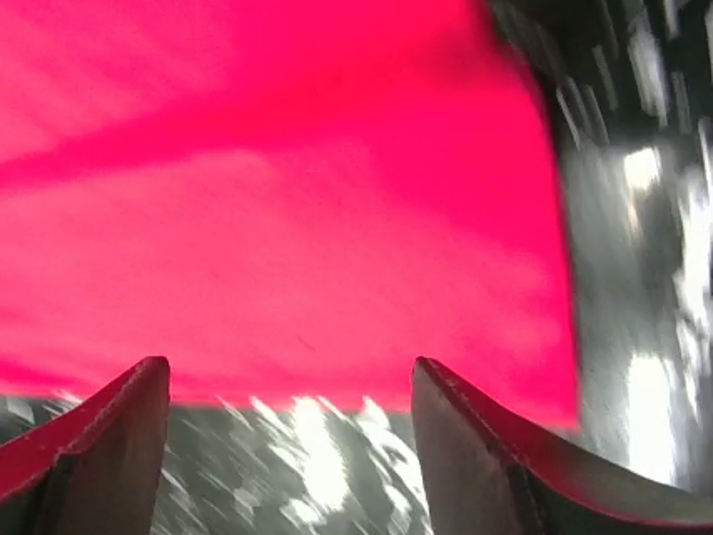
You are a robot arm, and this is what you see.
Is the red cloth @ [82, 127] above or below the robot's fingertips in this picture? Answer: Above
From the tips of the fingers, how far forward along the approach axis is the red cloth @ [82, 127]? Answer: 109 millimetres
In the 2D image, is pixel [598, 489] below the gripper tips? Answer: Yes
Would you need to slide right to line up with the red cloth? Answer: No
